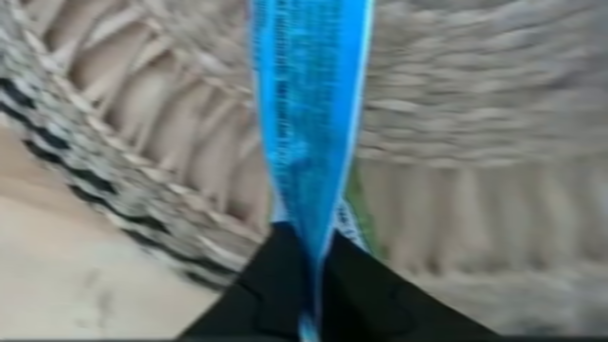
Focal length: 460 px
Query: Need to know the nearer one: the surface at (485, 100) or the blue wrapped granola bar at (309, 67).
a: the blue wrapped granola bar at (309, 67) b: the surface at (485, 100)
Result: a
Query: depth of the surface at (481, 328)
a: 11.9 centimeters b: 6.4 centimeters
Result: b
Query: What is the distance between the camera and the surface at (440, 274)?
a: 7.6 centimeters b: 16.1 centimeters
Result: b
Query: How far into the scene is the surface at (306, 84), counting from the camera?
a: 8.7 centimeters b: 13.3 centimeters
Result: a
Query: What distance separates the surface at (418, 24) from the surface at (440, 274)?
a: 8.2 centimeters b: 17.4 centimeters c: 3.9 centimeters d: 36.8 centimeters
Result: a
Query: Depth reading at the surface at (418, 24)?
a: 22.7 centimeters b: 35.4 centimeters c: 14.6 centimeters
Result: c
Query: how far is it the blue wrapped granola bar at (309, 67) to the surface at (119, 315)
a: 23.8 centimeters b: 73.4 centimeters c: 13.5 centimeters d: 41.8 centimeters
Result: c
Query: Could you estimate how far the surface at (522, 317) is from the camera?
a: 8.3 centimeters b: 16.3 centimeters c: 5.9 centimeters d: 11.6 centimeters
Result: b
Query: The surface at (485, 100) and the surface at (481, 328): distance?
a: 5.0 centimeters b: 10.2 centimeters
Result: b
